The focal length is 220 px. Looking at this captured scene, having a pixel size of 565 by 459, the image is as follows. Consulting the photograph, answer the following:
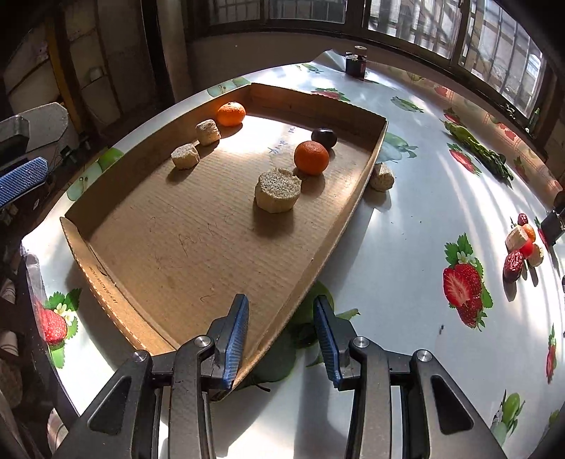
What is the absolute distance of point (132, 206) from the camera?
173 mm

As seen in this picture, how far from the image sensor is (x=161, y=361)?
66 mm

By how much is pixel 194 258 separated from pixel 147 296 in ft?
0.15

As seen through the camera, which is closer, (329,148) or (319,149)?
(319,149)

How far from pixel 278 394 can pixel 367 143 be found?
26.8 cm

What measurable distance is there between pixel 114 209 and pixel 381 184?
0.26 meters

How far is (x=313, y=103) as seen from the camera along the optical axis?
0.780 ft

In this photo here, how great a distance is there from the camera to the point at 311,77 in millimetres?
390

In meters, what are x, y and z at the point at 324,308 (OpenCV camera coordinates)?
(0.022, 0.032, 0.102)

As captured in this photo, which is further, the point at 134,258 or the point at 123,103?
the point at 123,103

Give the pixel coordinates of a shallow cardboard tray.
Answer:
(338, 219)

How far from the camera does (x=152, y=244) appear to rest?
0.496 feet

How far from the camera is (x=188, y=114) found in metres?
0.21

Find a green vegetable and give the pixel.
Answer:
(476, 148)

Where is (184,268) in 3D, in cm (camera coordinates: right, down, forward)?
(-6.6, 1.8, 14.1)

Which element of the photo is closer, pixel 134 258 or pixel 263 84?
pixel 134 258

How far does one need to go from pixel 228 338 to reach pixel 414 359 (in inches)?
2.91

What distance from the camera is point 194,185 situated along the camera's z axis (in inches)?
7.22

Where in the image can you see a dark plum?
(323, 138)

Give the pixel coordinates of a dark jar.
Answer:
[357,63]

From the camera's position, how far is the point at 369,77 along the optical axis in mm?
441
